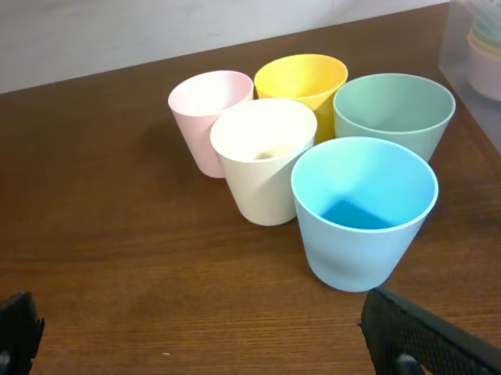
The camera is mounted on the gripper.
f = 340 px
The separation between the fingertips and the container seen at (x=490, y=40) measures 37cm.
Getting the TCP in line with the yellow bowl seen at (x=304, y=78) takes 9cm to the right and 2cm up.
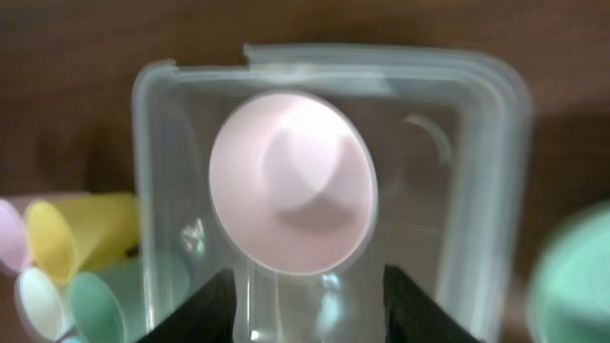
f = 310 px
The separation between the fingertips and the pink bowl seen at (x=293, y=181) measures 16cm.
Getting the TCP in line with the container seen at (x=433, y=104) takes 8cm to the right and 3cm up.
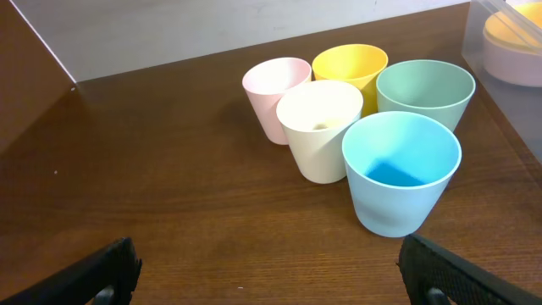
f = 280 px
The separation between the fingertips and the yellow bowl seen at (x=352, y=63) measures 28cm.
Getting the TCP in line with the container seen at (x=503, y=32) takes 24cm to the right and 6cm up.
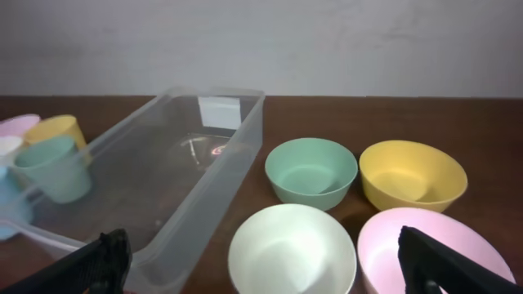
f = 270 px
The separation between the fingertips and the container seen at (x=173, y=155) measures 42cm.
